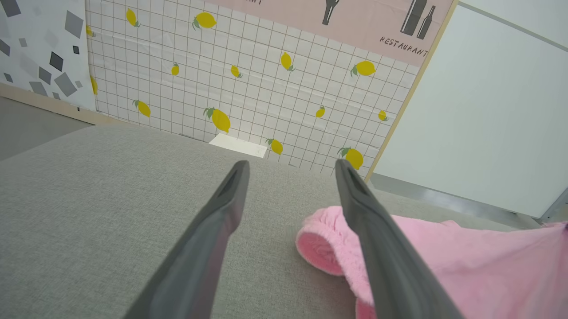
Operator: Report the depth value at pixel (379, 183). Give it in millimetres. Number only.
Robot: 1130
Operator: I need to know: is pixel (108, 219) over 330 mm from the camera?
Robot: no
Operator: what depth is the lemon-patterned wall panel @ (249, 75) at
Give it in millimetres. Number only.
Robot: 819
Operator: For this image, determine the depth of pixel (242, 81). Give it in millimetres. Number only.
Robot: 830
